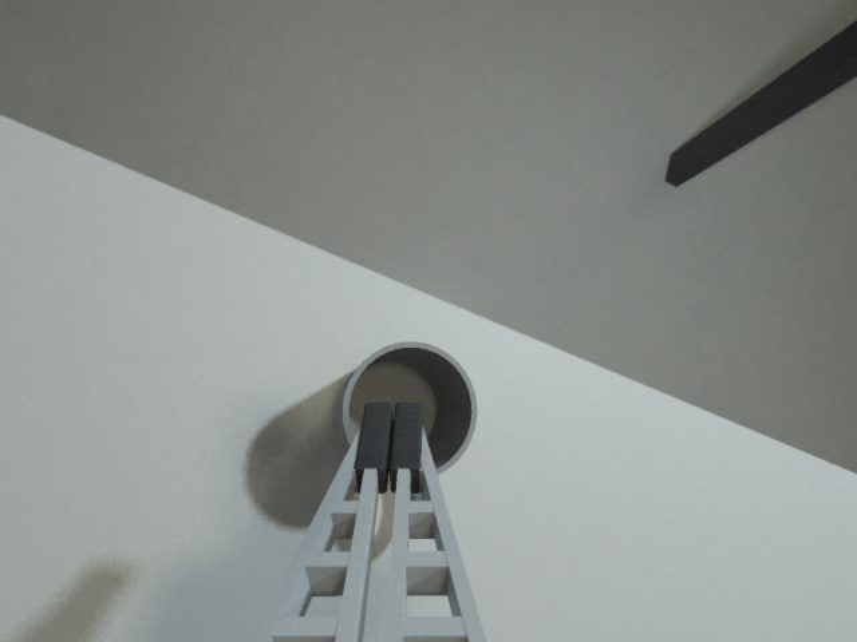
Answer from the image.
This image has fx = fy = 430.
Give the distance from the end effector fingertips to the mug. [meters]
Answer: 0.163 meters
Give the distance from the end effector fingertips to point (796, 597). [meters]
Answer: 0.405 meters
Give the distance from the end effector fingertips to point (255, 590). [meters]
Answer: 0.198 meters
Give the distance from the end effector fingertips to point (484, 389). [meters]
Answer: 0.186 meters
